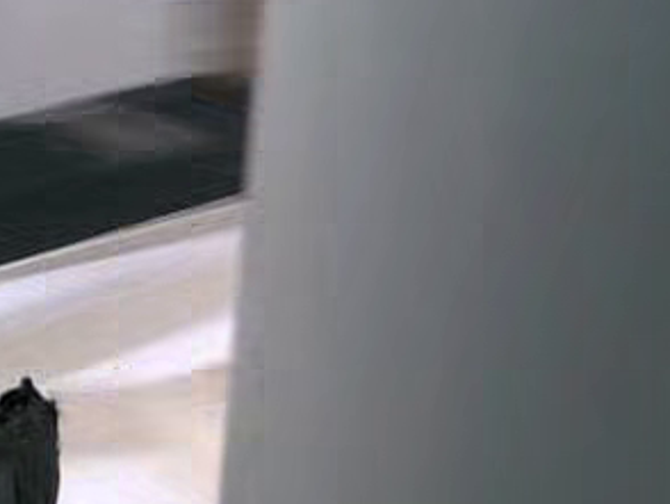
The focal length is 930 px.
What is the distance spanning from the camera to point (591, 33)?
0.194 feet

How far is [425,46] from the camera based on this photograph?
6.4cm

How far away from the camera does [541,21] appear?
60 mm

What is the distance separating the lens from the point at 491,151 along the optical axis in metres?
0.062

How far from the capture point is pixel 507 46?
0.061 m

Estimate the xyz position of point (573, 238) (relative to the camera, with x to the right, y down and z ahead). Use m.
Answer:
(0.015, -0.001, 0.061)

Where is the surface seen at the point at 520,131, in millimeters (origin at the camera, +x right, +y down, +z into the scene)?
(11, -7, 61)

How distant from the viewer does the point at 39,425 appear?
0.100m

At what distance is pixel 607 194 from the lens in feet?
0.197

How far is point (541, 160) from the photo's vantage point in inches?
2.38

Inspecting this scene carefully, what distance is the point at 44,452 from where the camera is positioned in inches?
4.02

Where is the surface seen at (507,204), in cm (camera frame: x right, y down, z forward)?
(1.1, -0.3, 6.1)
